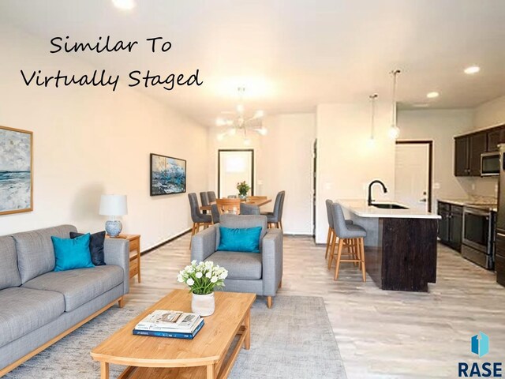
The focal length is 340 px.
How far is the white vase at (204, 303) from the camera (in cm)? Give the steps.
Opposite edges: (203, 294), (203, 317)
True size ≈ 15.0 cm
Apparent size = 317 - 294 = 23 px
Depth = focal length * true size / apparent size = 340 * 15.0 / 23 = 221.7 cm
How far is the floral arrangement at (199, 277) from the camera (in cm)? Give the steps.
Opposite edges: (176, 277), (227, 277)
True size ≈ 33.1 cm
Apparent size = 227 - 176 = 51 px
Depth = focal length * true size / apparent size = 340 * 33.1 / 51 = 220.7 cm
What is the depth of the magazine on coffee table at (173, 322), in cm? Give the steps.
Opposite edges: (134, 328), (203, 319)
True size ≈ 41.4 cm
Apparent size = sqrt((203 - 134)^2 + (328 - 319)^2) = 70 px
Depth = focal length * true size / apparent size = 340 * 41.4 / 70 = 201.1 cm
